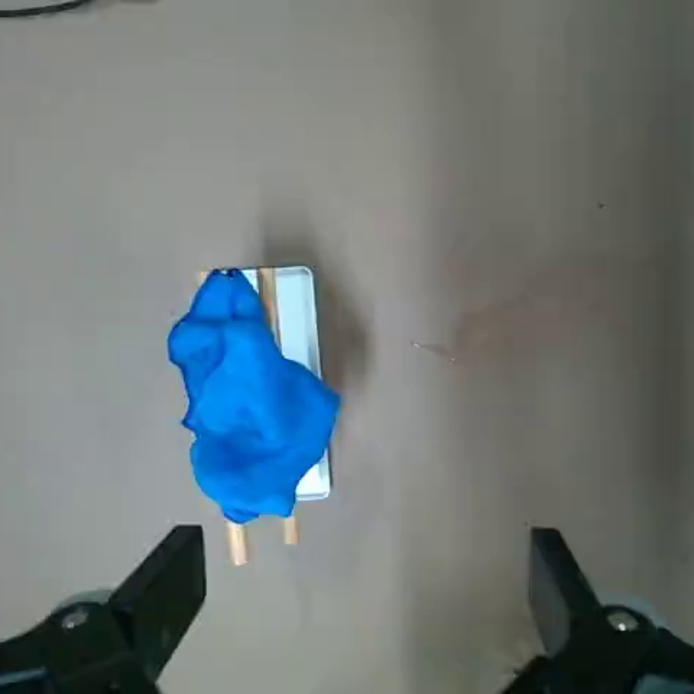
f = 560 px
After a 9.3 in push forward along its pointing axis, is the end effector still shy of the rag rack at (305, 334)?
Yes.
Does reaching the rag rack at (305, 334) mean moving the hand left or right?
To line up with the rag rack at (305, 334), the gripper must shift left.
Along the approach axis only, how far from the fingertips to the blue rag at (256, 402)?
To be level with the blue rag at (256, 402), the gripper must still advance 25.5 cm.
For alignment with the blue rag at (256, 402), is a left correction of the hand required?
Yes.
